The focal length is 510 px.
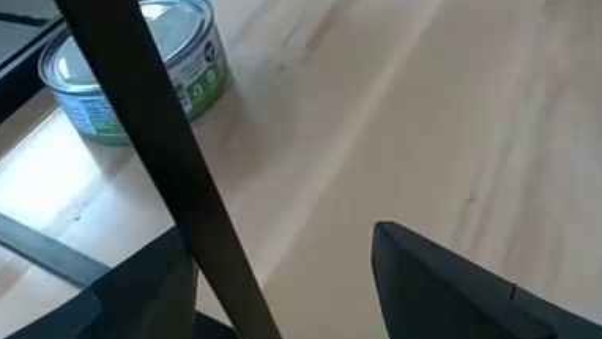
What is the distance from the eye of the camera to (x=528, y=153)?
0.186m

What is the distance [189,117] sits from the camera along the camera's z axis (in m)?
0.227

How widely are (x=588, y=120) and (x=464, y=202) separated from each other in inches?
2.30

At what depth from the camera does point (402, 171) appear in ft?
0.623

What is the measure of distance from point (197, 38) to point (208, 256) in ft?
0.469

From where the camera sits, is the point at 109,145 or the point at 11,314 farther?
the point at 109,145

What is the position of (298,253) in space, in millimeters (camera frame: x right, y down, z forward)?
(-1, 28, 172)

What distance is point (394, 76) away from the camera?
0.229 meters

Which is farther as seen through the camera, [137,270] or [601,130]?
[601,130]

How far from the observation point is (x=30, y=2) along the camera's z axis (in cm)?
252.7

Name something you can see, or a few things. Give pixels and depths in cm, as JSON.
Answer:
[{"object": "black leg", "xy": [152, 123], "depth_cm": 7.6}]

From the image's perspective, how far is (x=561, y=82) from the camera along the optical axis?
8.18 inches

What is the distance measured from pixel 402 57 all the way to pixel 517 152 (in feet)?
0.240

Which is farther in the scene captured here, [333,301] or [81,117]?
[81,117]

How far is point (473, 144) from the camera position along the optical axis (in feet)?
0.635

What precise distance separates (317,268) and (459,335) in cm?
9.3

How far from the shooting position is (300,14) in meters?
0.279

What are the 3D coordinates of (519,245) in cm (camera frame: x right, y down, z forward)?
(6.5, 2.3, 16.2)
